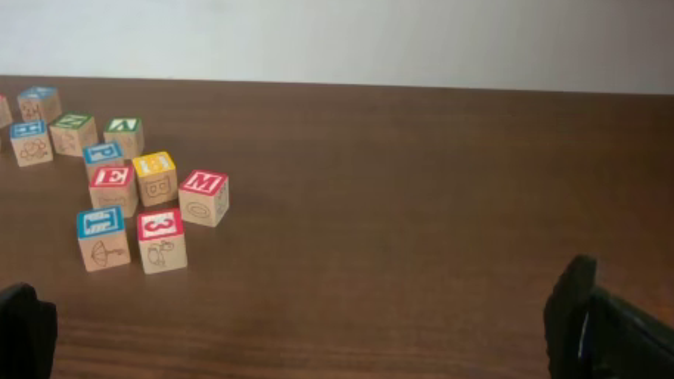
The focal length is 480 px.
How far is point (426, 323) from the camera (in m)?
0.302
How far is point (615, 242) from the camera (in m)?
0.372
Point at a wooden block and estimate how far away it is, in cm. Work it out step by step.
Position in the image: (101, 230)
Opposite edges: (97, 210), (107, 267)
Span in pixels = sqrt((107 - 97)^2 + (267 - 210)^2) = 58 px
Physical span: about 4.0 cm
Depth = focal length * physical span / span in pixels = 480 * 4.0 / 58 = 33.1 cm
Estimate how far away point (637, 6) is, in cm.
57.7
